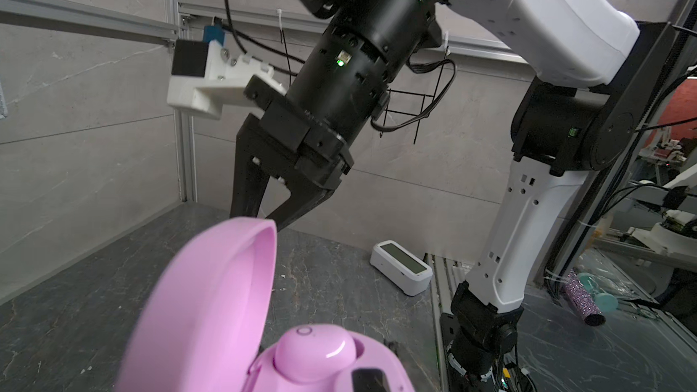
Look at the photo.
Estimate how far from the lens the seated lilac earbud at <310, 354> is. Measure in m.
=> 0.068 m.
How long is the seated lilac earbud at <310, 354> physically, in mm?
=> 21 mm.
